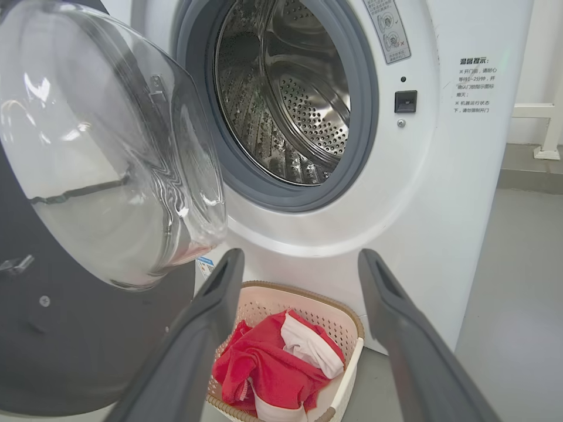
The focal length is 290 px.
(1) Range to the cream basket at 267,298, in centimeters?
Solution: 61.3
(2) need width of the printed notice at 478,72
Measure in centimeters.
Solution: 3.1
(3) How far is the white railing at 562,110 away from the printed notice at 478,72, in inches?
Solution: 40.1
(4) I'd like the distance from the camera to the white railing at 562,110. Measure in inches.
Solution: 35.8
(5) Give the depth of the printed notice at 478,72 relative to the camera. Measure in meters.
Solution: 0.248
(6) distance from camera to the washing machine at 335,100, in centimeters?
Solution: 70.7
